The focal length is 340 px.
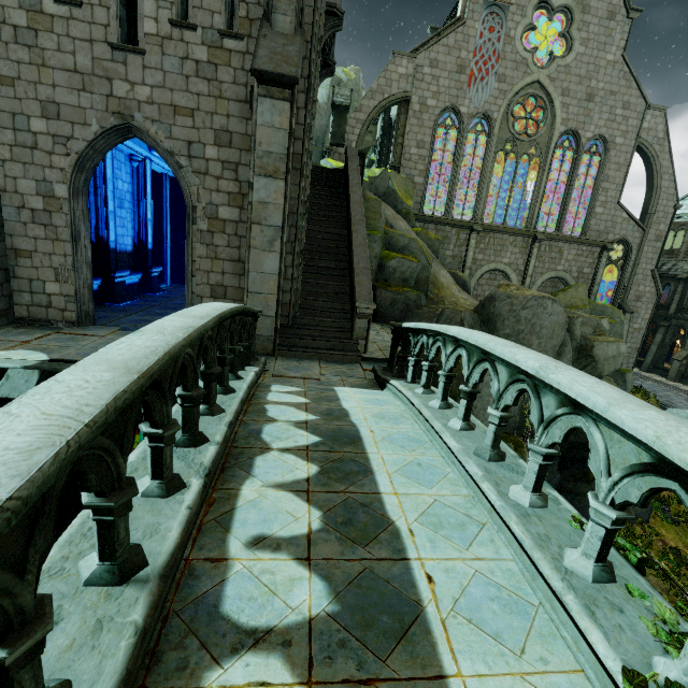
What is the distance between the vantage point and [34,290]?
8.67 metres

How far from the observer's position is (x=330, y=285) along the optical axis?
416 inches

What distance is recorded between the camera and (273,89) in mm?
7238

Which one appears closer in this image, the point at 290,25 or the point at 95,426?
the point at 95,426

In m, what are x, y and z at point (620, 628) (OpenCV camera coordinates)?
(1.62, 1.66, 2.01)

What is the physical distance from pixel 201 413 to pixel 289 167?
6.06 meters

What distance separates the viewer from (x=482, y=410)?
816 cm

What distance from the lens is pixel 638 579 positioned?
2346mm

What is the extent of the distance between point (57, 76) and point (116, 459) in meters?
10.2

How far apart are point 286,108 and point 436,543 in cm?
831

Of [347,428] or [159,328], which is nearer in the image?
[159,328]

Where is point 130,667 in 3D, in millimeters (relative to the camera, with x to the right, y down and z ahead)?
(-980, 1483, 1579)

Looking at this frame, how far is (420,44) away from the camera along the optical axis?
21672 mm

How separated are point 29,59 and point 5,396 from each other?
24.0 ft

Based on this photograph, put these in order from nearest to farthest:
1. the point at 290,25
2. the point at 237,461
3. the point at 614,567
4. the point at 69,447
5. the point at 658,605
the point at 69,447
the point at 658,605
the point at 614,567
the point at 237,461
the point at 290,25

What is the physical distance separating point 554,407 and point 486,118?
27.0 metres

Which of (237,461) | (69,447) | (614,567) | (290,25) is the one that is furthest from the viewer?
(290,25)

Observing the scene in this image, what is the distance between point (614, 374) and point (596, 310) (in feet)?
15.5

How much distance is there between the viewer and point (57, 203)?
8242 millimetres

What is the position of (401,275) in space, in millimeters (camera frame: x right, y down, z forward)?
(2458, -2918, 14703)

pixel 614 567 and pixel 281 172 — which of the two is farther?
pixel 281 172

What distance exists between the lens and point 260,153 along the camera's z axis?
7516 mm

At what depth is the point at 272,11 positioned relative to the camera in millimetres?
7324
